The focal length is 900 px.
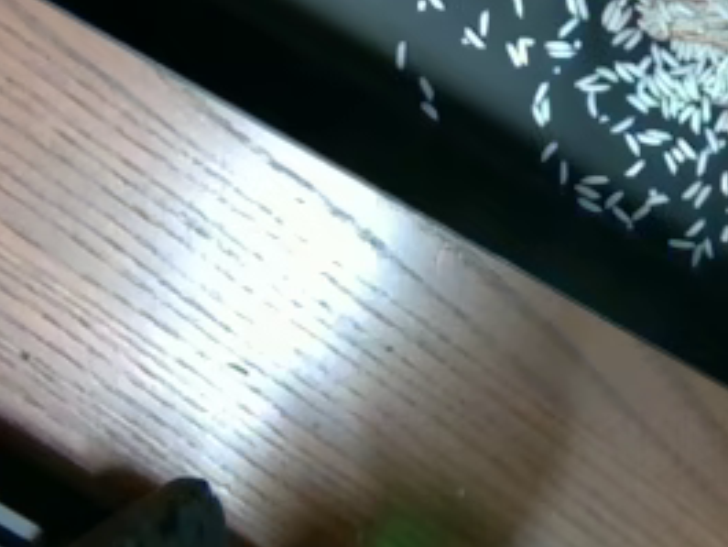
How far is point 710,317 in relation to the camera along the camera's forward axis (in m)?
0.223

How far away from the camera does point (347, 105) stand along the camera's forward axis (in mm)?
223

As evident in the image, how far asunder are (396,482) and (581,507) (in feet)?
0.183

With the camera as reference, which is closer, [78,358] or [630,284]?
[630,284]

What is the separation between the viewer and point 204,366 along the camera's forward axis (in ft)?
0.889

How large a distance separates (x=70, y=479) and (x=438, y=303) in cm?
12.5

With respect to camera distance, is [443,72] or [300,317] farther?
[300,317]

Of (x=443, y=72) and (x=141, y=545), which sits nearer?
(x=141, y=545)

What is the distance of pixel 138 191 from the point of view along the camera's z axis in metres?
0.254

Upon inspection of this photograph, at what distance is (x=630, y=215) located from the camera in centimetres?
22.7

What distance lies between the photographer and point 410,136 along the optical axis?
0.740 ft

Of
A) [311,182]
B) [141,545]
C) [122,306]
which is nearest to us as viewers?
[141,545]

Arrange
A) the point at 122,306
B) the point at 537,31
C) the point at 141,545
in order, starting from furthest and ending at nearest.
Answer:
the point at 122,306 > the point at 537,31 > the point at 141,545

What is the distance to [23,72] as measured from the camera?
0.247 meters

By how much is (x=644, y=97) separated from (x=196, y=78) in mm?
106

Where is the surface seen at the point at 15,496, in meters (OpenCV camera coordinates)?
(-0.094, 0.061, 0.279)

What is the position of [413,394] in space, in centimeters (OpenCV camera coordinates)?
(1.5, 3.4, 26.3)

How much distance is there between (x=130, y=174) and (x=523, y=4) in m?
0.113

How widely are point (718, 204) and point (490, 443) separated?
0.097 meters

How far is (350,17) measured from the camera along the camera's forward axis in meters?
0.222

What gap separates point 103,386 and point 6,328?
0.099ft

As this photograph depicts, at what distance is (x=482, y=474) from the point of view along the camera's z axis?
269mm

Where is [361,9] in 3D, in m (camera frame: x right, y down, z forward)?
(0.000, -0.065, 0.220)
